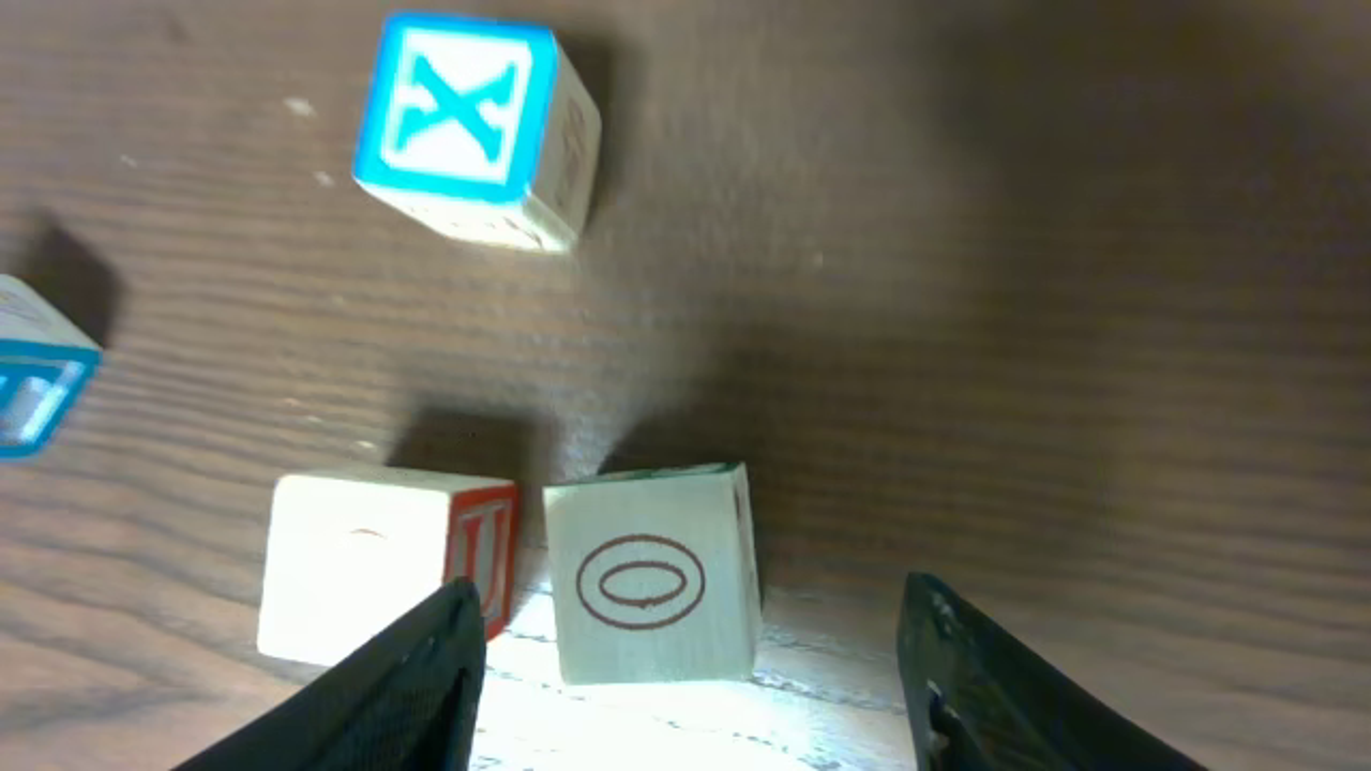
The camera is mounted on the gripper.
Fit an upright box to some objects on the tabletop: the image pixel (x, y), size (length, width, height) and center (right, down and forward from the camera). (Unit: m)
- wooden toy block: [474, 129], [0.033, 0.033, 0.030], [-0.034, -0.043, 0.126] m

